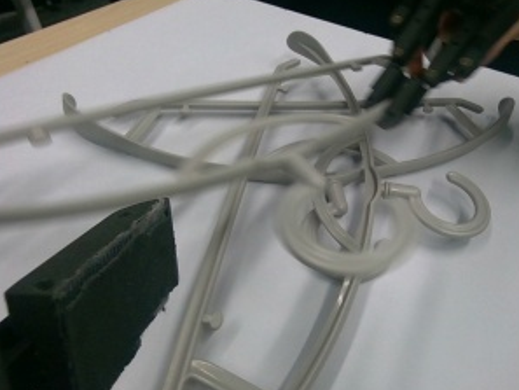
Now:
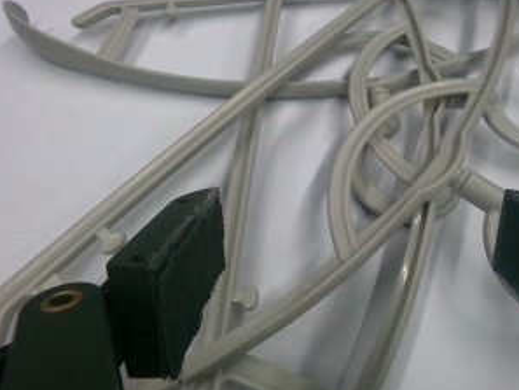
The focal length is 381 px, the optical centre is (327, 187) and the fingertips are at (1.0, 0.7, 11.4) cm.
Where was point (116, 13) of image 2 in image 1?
[143, 108]
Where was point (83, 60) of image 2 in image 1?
[112, 139]
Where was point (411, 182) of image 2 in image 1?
[351, 249]
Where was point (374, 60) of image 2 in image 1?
[332, 159]
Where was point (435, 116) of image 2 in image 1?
[372, 202]
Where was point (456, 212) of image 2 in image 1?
[386, 276]
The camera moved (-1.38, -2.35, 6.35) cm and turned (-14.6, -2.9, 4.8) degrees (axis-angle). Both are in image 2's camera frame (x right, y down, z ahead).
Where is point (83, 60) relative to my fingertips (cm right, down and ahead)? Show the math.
In image 1: (112, 139)
Lens distortion: small
Without the rotation = (112, 139) rotated by (14.6, 2.9, -4.8) degrees = (117, 56)
Disparity in x = 117 - 83 = 34 px
Pixels from centre = 117 - 327 = -210 px
Depth = (focal length × move right - pixels from centre × move ahead) / disparity = (381 × (-1.38) - (-210) × 6.35) / 34 = (-525.78 - (-1333.5)) / 34 = 807.72 / 34 = 23.8 cm
Right of the camera ≈ -15.4 cm
Down from the camera ≈ -8.1 cm
Offset = (right, down, depth) - fingertips = (-15.4, -8.1, 23.8) - (1.0, 0.7, 11.4) = (-16.4, -8.8, 12.4) cm
Would the fingertips close on that exact spot? no
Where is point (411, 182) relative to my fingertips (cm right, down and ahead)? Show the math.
In image 1: (351, 249)
Lens distortion: small
Without the rotation = (351, 249) rotated by (14.6, 2.9, -4.8) degrees = (371, 148)
Disparity in x = 371 - 411 = -40 px
Pixels from centre = 371 - 327 = 44 px
Depth = (focal length × move right - pixels from centre × move ahead) / disparity = (381 × (-1.38) - 44 × 6.35) / (-40) = (-525.78 - 279.4) / (-40) = -805.18 / (-40) = 20.1 cm
Right of the camera = (x - centre x) × depth / focal length = (411 - 327) × 20.1 / 381 = 4.4 cm
Down from the camera = (y - centre y) × depth / focal length = (182 - 187) × 20.1 / 381 = -0.3 cm
Offset = (right, down, depth) - fingertips = (4.4, -0.3, 20.1) - (1.0, 0.7, 11.4) = (3.4, -1.0, 8.7) cm
Would the fingertips close on that exact spot? no
